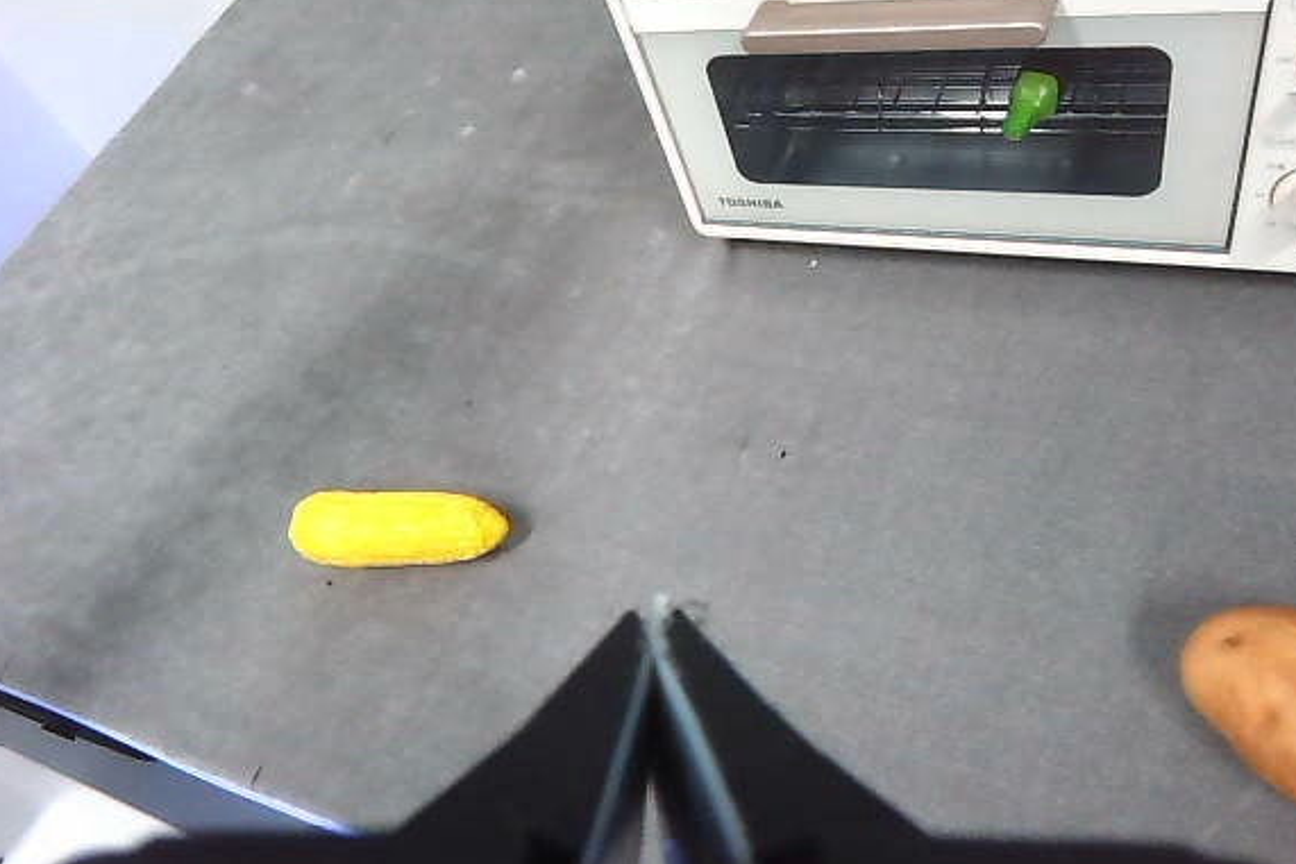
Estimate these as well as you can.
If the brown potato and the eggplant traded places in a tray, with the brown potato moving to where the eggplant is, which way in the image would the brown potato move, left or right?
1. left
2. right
1
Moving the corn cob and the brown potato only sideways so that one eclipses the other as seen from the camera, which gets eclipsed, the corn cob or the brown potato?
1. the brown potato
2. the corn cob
2
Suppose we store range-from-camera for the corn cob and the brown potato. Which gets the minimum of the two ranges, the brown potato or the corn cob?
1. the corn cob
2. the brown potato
2
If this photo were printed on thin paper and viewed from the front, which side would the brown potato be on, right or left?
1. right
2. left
1
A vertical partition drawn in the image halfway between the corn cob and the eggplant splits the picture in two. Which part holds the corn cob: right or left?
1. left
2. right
1
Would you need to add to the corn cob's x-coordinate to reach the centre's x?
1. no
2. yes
2
